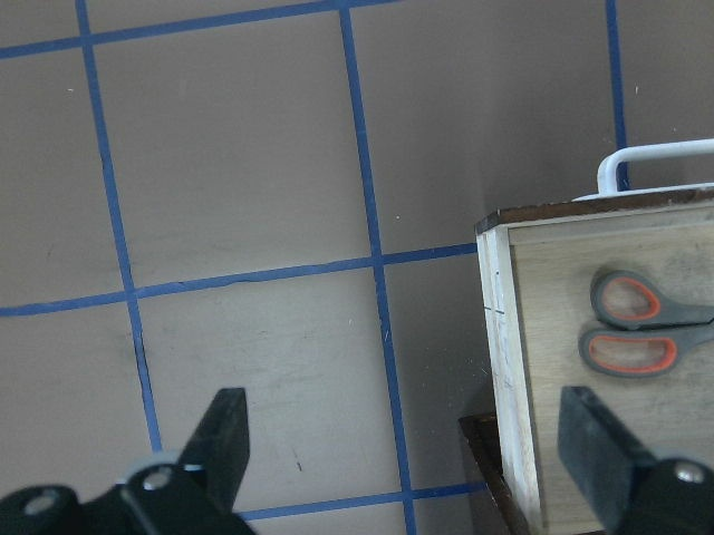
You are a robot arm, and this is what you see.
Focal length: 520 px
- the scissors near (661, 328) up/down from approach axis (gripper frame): Down by 5.4cm.
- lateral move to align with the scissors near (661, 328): Right by 20.3cm.
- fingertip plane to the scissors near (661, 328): 22.6cm.
